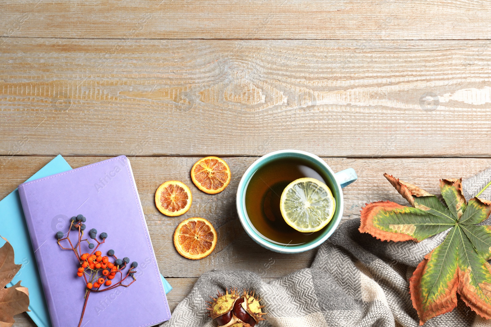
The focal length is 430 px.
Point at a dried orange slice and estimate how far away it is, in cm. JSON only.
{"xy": [195, 238], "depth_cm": 48.8}
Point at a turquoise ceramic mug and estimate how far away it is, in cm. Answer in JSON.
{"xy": [326, 174], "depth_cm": 44.1}
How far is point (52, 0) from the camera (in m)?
0.51
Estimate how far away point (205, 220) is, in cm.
48.8
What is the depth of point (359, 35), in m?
0.52
